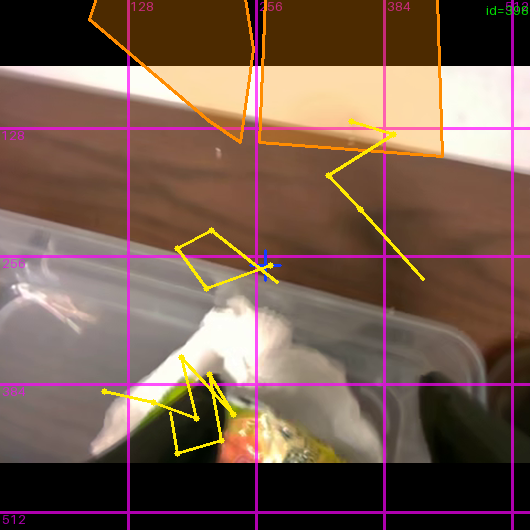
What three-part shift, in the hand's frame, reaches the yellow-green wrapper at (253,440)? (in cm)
left: 3.5, down: 9.6 and forward: 5.9

